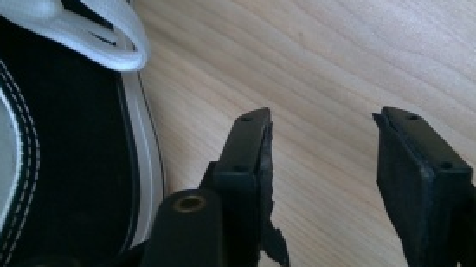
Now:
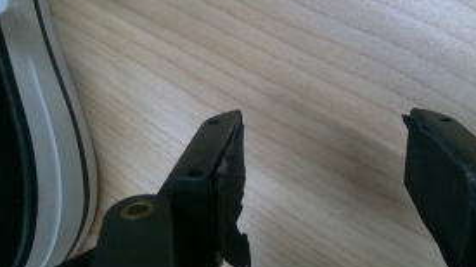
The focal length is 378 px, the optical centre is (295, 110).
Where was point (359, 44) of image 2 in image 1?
[376, 97]
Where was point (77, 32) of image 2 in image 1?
[158, 73]
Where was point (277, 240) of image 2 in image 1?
[305, 245]
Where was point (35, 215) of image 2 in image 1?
[137, 215]
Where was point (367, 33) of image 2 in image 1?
[383, 89]
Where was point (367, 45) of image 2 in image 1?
[383, 98]
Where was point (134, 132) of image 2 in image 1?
[197, 154]
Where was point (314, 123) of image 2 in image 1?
[339, 156]
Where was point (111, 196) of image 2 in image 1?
hidden
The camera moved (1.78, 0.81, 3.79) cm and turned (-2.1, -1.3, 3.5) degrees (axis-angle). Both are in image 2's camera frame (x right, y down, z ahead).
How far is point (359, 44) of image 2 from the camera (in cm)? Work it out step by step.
Match in image 1: (376, 97)
Lens distortion: small
Without the rotation = (376, 97) rotated by (2.1, 1.3, -3.5) degrees = (384, 78)
Shift in y = 78 - 44 = 34 px
Pixels from centre = 78 - 110 = -32 px
Depth = (focal length · move down - pixels from centre · move ahead) / shift = (378 · 0.81 - (-32) · 3.79) / 34 = (306.18 - (-121.28)) / 34 = 427.46 / 34 = 12.6 cm
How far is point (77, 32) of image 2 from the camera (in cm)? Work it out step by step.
Match in image 1: (158, 73)
Lens distortion: small
Without the rotation = (158, 73) rotated by (2.1, 1.3, -3.5) degrees = (165, 67)
Shift in x = 165 - 77 = 88 px
Pixels from centre = 165 - 295 = -130 px
Depth = (focal length · move right - pixels from centre · move ahead) / shift = (378 · 1.78 - (-130) · 3.79) / 88 = (672.84 - (-492.7)) / 88 = 1165.54 / 88 = 13.2 cm
